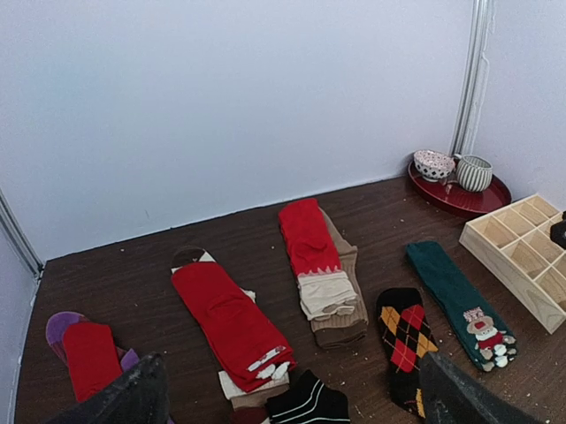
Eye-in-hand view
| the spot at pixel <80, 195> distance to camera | 490 millimeters |
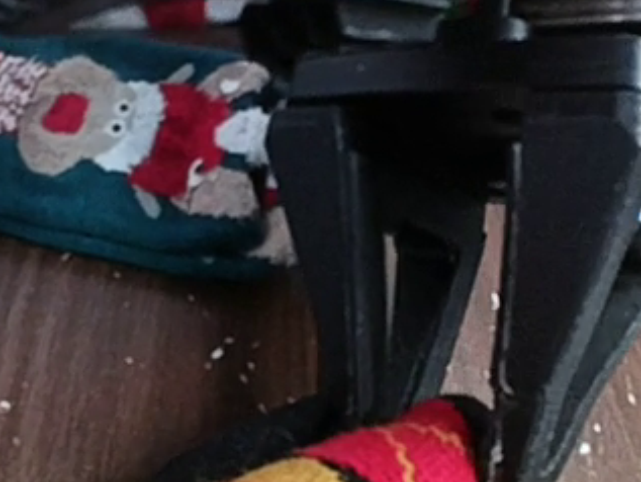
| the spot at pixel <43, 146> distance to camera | 171 millimeters |
